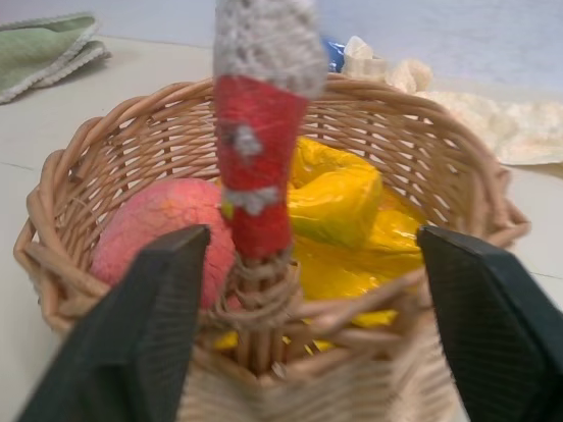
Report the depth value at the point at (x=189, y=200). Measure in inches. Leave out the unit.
6.6
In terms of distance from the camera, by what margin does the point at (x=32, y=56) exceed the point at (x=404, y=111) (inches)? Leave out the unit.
10.1
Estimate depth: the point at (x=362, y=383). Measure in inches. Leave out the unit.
4.6
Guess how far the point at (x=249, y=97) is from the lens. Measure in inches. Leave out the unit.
3.0
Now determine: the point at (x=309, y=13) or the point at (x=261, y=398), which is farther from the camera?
point at (x=261, y=398)
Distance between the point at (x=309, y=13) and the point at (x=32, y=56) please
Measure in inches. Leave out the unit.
21.5
